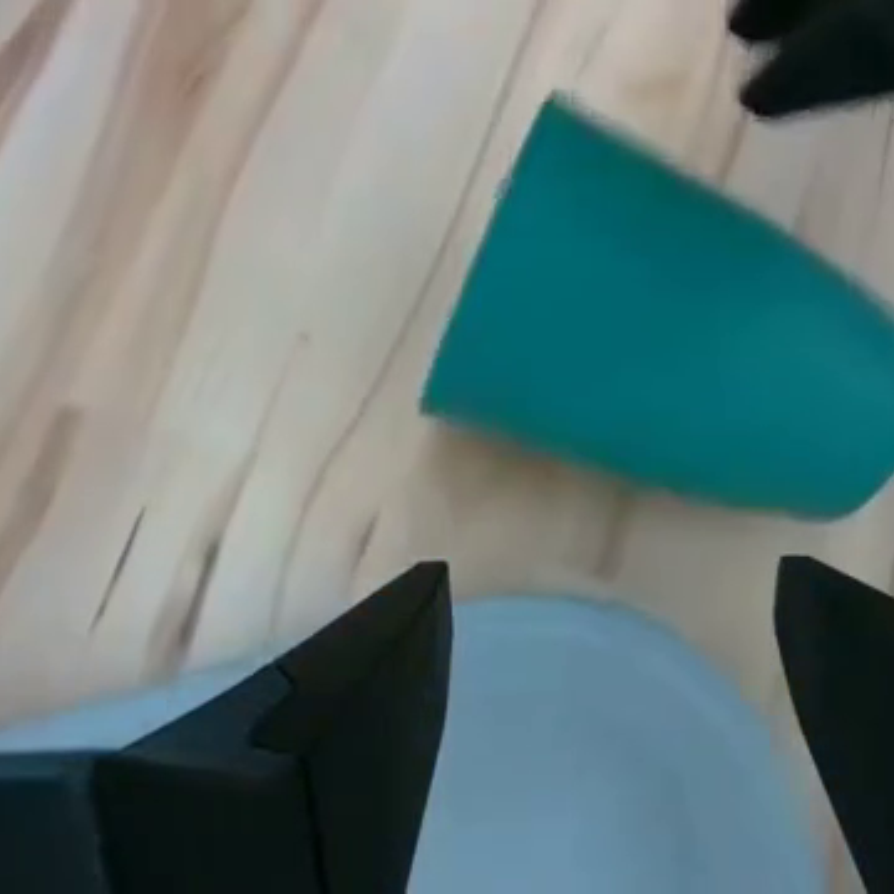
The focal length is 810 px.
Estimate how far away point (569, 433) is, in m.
0.170
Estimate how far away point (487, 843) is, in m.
0.196
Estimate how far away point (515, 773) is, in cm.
20.0
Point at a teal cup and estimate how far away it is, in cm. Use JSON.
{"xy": [666, 348], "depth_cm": 15.8}
